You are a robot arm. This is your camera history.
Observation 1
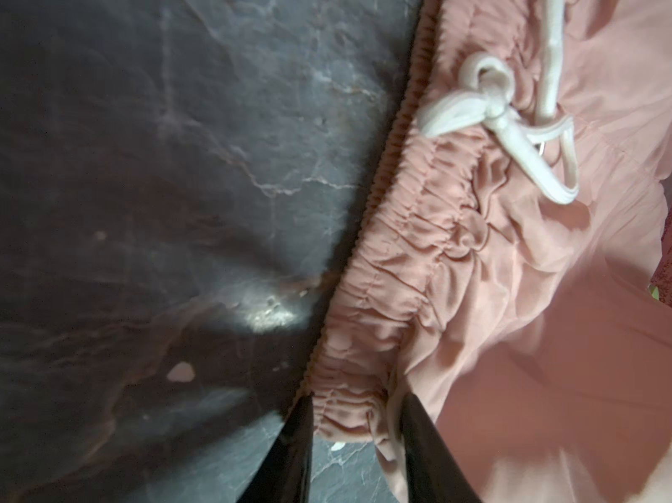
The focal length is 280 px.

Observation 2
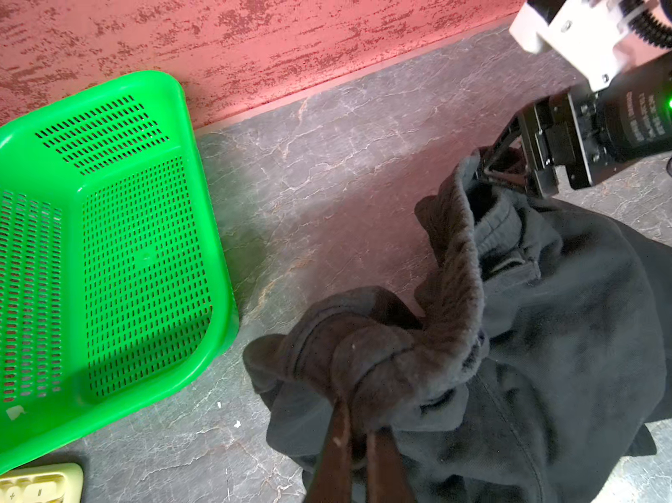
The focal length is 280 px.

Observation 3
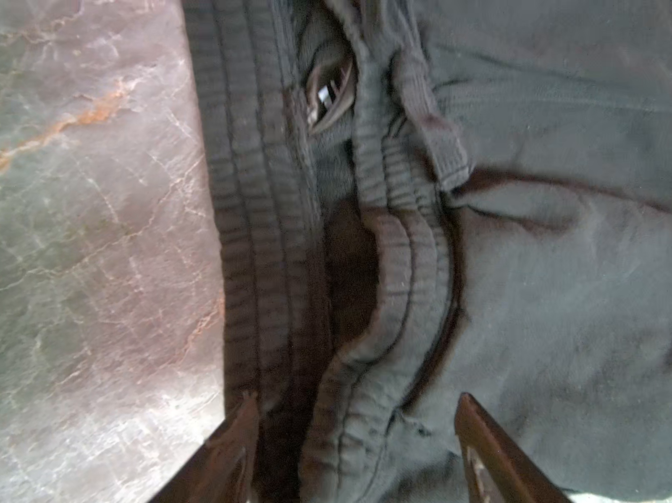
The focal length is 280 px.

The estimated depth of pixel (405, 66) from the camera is 12.6 cm.
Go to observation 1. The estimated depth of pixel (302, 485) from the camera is 8.1 cm.
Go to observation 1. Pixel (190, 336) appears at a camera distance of 7.8 cm.
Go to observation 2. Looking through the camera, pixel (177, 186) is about 42.7 cm away.
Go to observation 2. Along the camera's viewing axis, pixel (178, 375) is 24.1 cm out.
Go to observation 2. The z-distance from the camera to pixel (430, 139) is 39.0 cm.
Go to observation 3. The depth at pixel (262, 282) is 14.0 cm.
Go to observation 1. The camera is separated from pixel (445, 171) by 8.9 cm.
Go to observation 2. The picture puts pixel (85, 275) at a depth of 40.4 cm.
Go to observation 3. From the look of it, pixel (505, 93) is 14.5 cm from the camera.
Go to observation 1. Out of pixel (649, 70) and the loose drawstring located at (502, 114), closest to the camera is the loose drawstring located at (502, 114).
